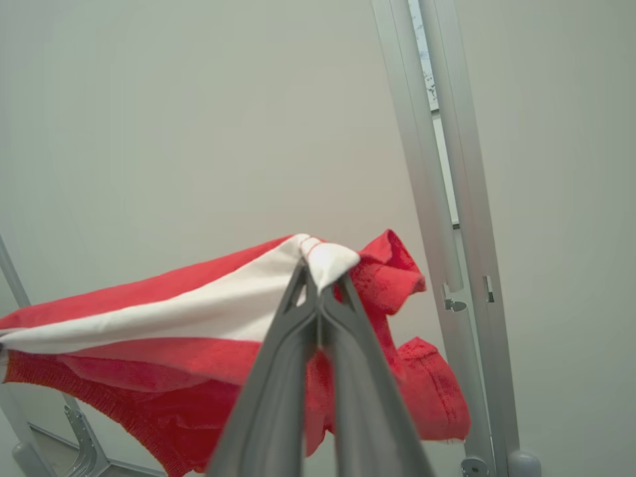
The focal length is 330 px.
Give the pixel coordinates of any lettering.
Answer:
can't see any lettering
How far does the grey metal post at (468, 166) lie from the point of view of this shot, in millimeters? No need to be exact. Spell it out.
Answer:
three hundred seventy-six millimetres
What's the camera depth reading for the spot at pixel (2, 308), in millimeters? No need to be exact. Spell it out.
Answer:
seven hundred eighty-four millimetres
